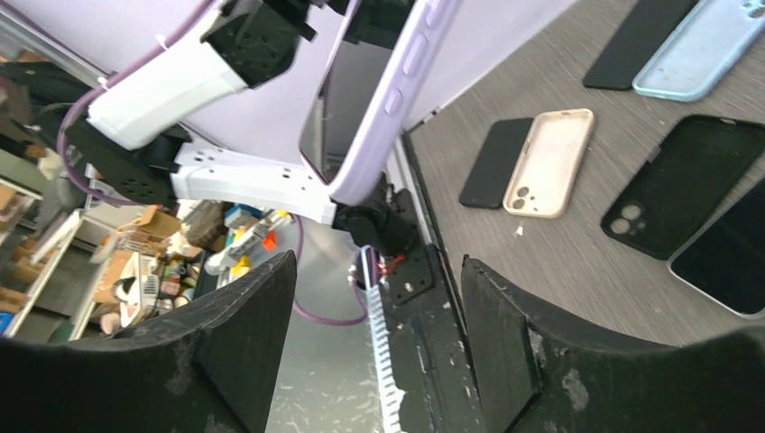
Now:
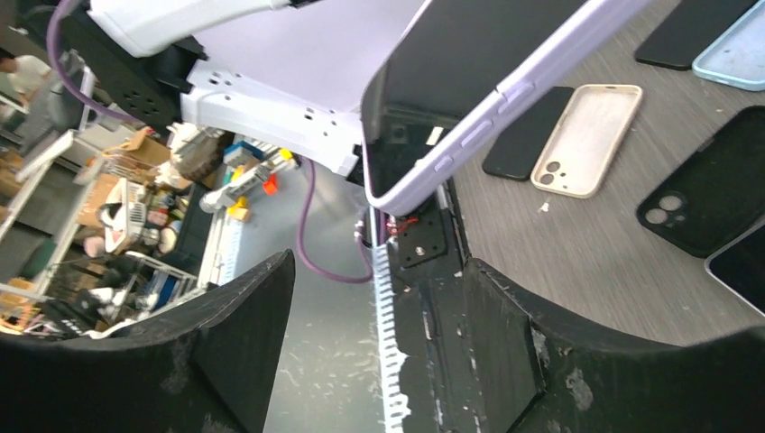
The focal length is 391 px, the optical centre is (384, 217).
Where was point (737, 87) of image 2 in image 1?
[674, 99]
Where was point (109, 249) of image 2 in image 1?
[124, 324]
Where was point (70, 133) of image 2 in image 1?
[77, 212]
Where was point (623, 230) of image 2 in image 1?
[592, 243]
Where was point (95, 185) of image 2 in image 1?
[109, 262]
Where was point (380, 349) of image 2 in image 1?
[379, 389]
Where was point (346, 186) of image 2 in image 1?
[337, 234]
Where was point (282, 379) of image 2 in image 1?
[289, 430]
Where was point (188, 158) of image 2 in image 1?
[195, 225]
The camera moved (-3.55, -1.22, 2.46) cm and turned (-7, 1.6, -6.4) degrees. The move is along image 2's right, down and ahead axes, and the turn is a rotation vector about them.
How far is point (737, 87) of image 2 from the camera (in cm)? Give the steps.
Match in image 1: (674, 99)
Lens distortion: small
Without the rotation = (674, 99) rotated by (7, -1.6, 6.4) degrees = (683, 82)
Parallax in x = 683 - 737 = -54 px
Pixels from centre = 683 - 384 = 299 px
Depth = (focal length × move right - pixels from centre × move ahead) / parallax = (391 × (-3.55) - 299 × 2.46) / (-54) = (-1388.05 - 735.54) / (-54) = -2123.59 / (-54) = 39.3 cm
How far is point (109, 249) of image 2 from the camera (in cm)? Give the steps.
Match in image 1: (124, 324)
Lens distortion: small
Without the rotation = (124, 324) rotated by (7, -1.6, 6.4) degrees = (106, 246)
Parallax in x = 106 - 109 = -3 px, too small to triangulate
Depth ≈ 231.3 cm
